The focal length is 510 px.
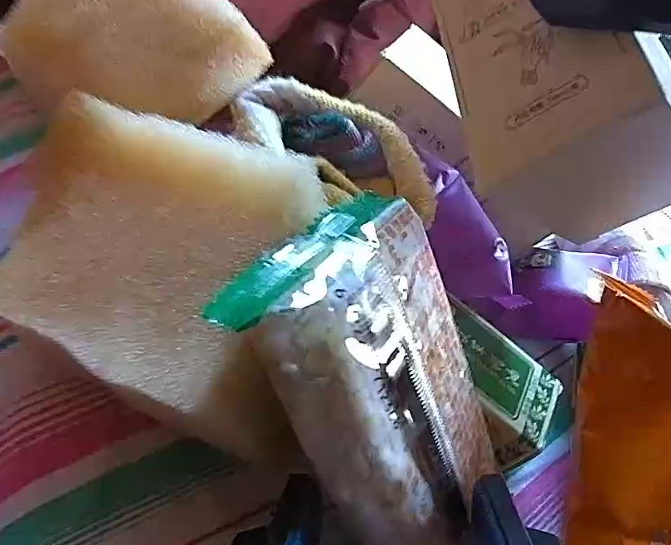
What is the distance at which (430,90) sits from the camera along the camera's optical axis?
7.08 inches

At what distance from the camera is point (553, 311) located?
177 mm

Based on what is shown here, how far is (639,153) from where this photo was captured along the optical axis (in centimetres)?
9.3

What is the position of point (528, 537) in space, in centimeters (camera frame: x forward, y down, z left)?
(8.5, 5.1, -3.7)

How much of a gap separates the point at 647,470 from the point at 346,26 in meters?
0.22

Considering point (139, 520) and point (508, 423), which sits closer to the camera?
point (139, 520)

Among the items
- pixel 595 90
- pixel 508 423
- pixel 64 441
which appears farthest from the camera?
pixel 508 423

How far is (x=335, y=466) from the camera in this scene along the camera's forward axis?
3.35 inches

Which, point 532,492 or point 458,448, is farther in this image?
point 532,492

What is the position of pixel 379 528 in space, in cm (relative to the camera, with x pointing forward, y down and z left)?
(9.0, 4.9, -0.8)

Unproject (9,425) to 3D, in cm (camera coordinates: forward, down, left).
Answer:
(11.6, 3.7, 9.1)

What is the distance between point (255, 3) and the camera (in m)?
0.18

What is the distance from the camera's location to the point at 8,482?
107 millimetres

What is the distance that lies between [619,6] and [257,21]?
13.3 centimetres

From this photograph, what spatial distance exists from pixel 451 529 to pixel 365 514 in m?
0.03

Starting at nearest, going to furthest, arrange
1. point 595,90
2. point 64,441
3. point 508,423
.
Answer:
1. point 595,90
2. point 64,441
3. point 508,423

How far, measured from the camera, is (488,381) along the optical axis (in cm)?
14.1

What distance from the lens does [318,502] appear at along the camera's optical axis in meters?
0.11

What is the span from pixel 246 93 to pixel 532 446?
129 mm

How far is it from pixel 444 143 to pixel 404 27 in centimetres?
9.4

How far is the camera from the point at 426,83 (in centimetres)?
18.2

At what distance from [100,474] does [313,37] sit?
0.18m

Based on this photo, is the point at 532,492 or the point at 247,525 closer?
the point at 247,525
